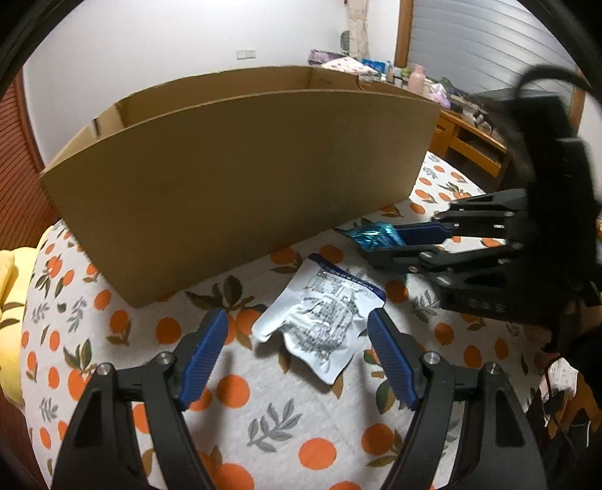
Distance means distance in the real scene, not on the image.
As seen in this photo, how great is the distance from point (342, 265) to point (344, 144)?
0.094 m

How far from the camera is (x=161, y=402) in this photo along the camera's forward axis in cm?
5.1

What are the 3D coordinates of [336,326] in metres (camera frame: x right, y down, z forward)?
(0.022, 0.046, 0.133)

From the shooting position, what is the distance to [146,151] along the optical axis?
0.079 m

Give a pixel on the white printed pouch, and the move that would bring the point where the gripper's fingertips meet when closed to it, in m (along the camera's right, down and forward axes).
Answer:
(320,320), offset (0.013, 0.007, 0.002)

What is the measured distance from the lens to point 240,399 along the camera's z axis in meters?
0.113

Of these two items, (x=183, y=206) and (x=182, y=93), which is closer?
(x=183, y=206)

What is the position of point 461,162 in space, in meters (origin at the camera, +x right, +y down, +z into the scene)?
(1.105, -0.596, 1.198)

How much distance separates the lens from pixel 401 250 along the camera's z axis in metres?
0.150

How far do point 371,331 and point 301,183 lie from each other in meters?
0.100

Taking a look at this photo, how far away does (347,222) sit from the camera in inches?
8.56

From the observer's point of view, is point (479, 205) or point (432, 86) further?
point (432, 86)

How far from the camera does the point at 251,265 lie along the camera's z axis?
0.179 metres

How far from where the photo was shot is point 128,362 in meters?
0.115

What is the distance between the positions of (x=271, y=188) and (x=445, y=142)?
4.552 ft

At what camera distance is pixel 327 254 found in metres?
0.191

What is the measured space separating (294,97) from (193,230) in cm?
9.4
